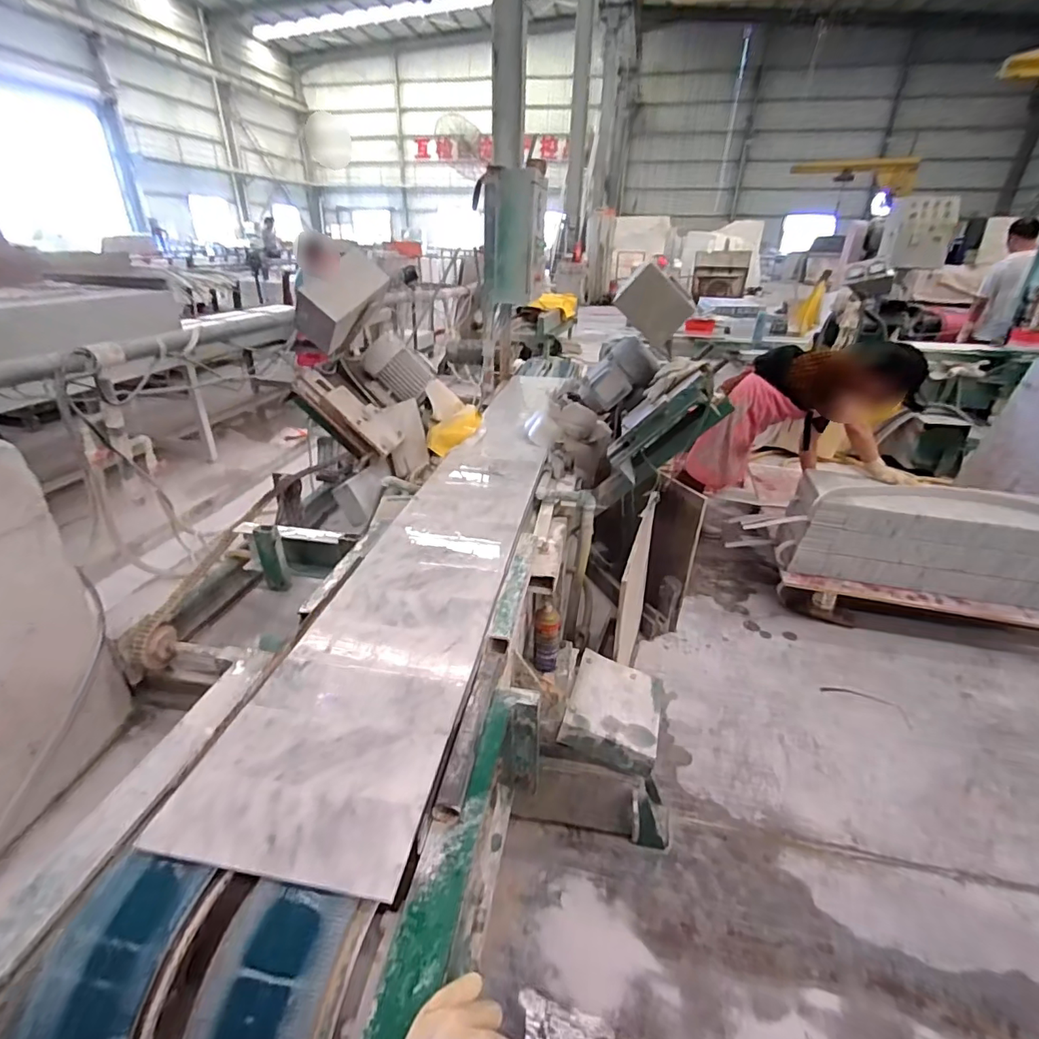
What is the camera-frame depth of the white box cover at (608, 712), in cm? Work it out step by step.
Edge pixels: (632, 667), (601, 765)
True size across the view ≈ 25.3 cm
Size in the image = √((632 - 601)² + (765 - 667)²) = 103 px
Focal length ≈ 510 px
Depth = focal length · true size / size in the image = 510 · 25.3 / 103 = 125.3 cm
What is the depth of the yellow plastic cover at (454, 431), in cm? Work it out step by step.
Edge pixels: (428, 449), (478, 410)
True size across the view ≈ 20.8 cm
Size in the image = √((478 - 428)² + (449 - 410)²) = 63 px
Depth = focal length · true size / size in the image = 510 · 20.8 / 63 = 168.4 cm
